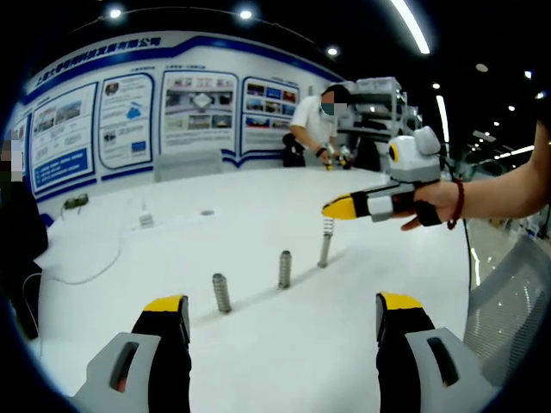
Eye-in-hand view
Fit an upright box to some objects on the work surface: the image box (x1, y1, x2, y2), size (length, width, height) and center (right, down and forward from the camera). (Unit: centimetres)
1. metal spring: [213, 274, 232, 313], [1.5, 0.8, 5.8], [-6.0, 10.1, 18.3] cm

